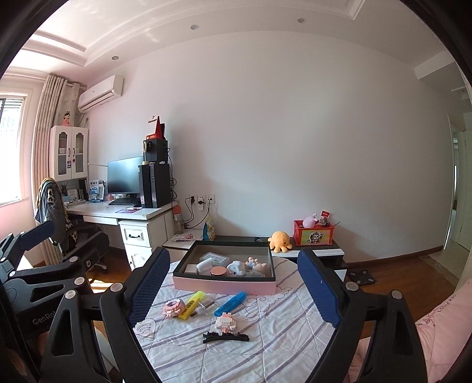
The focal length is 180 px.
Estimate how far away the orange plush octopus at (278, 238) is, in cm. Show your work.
Physical span ≈ 17.1 cm
Edge pixels: (276, 231), (282, 252)
Span in the image = √((282 - 276)² + (252 - 231)²) = 22 px
Depth = focal length × physical span / span in the image = 180 × 17.1 / 22 = 139.9 cm
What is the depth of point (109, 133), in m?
1.753
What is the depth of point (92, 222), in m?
1.388
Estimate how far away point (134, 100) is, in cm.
163.7
